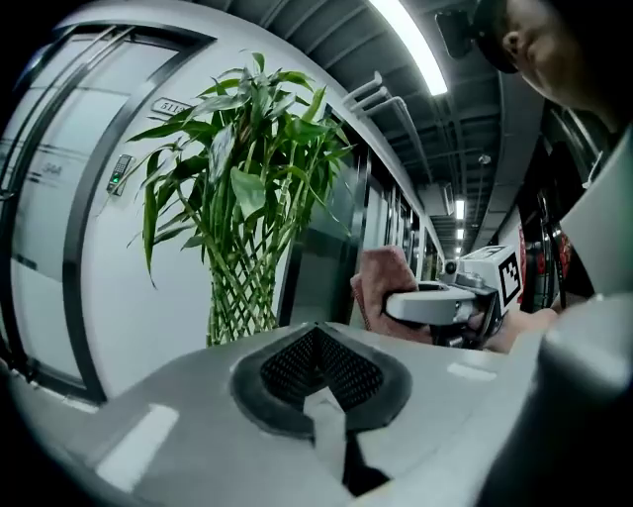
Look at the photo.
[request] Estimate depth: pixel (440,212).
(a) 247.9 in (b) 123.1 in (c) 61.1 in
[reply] (b)
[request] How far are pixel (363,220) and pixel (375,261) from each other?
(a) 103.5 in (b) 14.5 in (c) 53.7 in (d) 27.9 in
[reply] (c)
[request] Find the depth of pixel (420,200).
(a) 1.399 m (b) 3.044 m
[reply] (b)
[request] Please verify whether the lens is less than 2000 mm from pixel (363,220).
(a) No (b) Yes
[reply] (b)
